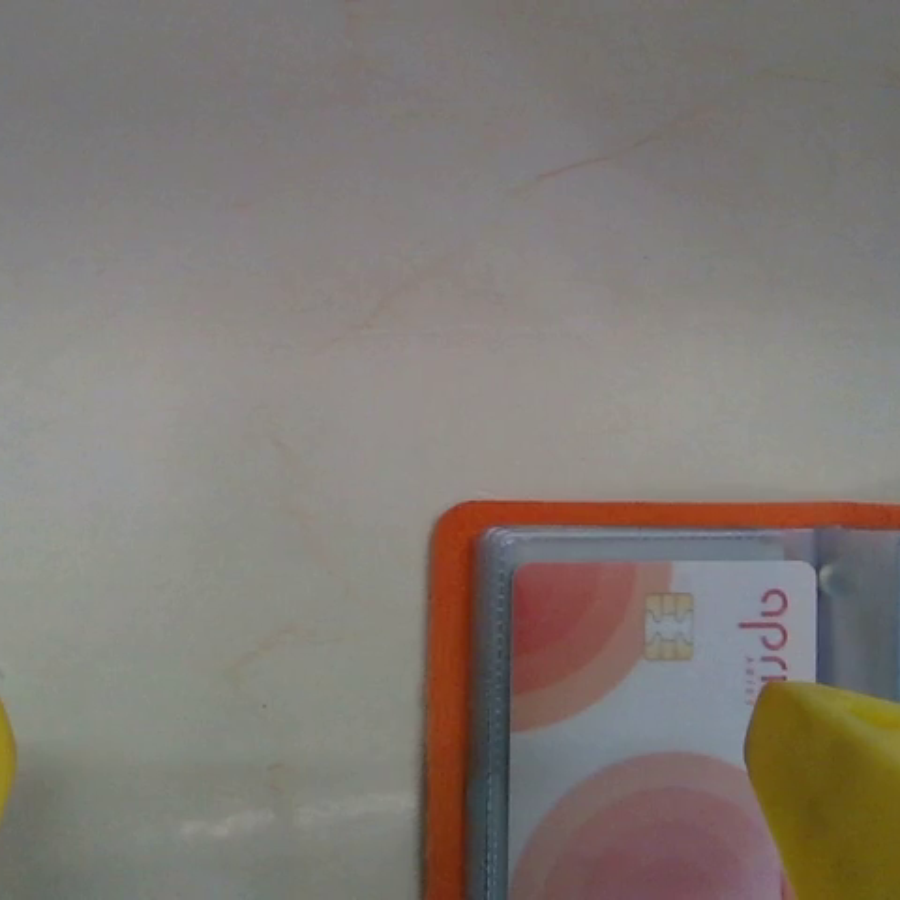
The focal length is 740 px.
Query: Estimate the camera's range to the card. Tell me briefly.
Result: Around 5.0 in.
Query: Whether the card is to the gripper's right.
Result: yes
